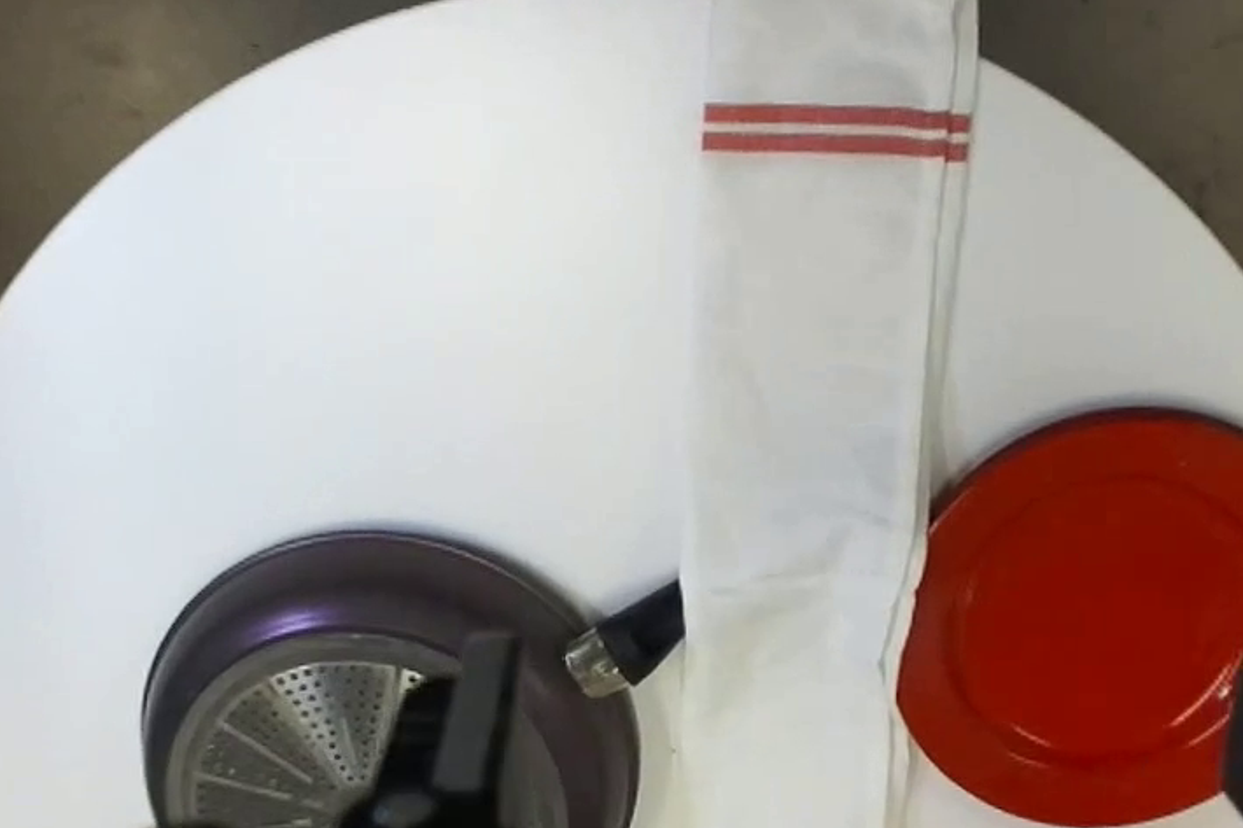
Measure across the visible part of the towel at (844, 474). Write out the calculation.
True size ≈ 13.6 cm
Endpoints: (690, 465), (928, 480)
Size in pixels = √((928 - 690)² + (480 - 465)²) = 238 px
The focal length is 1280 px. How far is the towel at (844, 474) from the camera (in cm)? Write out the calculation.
Depth = focal length × true size / size in pixels = 1280 × 13.6 / 238 = 73.1 cm
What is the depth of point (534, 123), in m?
0.68
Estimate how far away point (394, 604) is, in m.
0.71
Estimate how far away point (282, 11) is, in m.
1.37
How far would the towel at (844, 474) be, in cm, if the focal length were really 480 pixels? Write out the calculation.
Depth = focal length × true size / size in pixels = 480 × 13.6 / 238 = 27.4 cm
